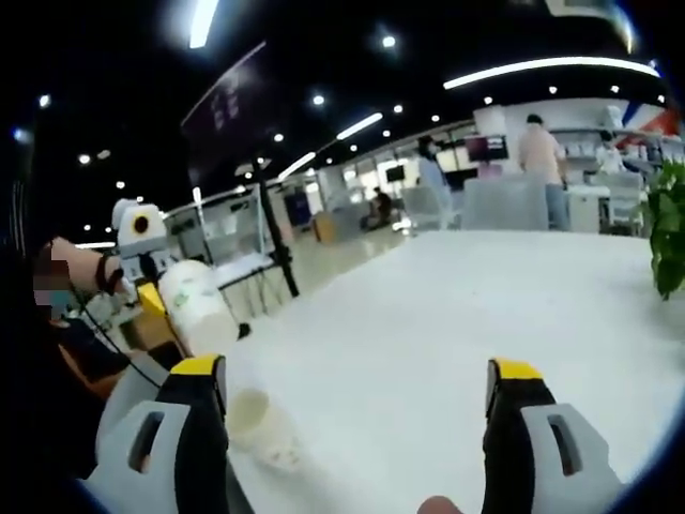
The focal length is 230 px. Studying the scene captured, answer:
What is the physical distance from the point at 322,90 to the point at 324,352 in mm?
3875

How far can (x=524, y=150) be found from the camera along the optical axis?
1.57 metres

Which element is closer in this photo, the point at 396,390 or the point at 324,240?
the point at 396,390

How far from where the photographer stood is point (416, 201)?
7.014 feet

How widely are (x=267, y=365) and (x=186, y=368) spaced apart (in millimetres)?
402

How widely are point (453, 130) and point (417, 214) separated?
402.0cm

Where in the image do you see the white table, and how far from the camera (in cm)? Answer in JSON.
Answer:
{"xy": [448, 311], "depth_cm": 46.1}

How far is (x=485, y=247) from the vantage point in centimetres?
76.0

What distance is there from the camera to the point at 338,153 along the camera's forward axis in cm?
560.3

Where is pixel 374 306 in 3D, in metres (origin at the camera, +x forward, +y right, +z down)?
(0.573, 0.051, 0.117)

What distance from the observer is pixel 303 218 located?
18.686 ft

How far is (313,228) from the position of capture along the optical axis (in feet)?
18.64

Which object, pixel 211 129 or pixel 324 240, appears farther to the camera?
pixel 324 240

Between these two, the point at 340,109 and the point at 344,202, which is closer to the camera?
the point at 340,109

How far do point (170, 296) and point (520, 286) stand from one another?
25.59 inches

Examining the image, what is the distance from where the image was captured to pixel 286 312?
0.66m

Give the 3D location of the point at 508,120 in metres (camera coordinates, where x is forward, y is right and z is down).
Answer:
(3.246, 3.245, -2.949)

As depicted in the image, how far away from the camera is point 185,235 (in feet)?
16.23
